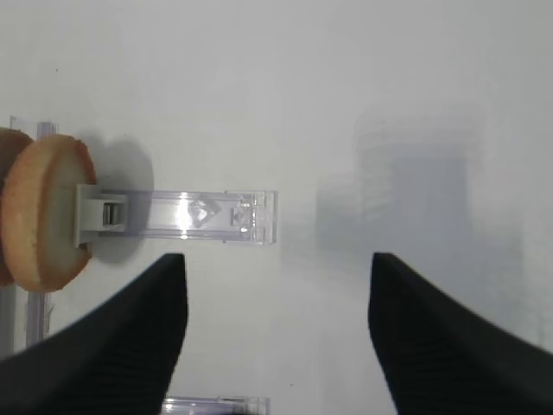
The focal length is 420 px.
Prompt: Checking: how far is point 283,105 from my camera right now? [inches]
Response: 11.9

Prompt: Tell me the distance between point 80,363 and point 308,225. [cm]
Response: 24.3

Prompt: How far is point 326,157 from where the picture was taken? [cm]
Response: 30.2

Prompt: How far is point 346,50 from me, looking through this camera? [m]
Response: 0.301

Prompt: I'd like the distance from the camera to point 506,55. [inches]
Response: 11.7

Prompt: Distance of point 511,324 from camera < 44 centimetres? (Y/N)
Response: Y

